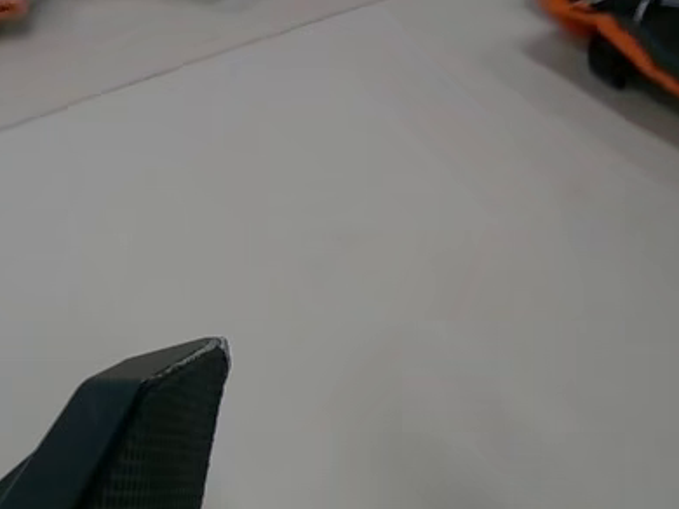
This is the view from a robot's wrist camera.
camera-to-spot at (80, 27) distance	0.39 m.
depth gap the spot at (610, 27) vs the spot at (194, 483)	0.20 m.
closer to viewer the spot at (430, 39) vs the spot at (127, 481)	The spot at (127, 481).
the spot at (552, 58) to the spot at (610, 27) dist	0.03 m.
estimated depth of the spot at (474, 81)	0.30 m.
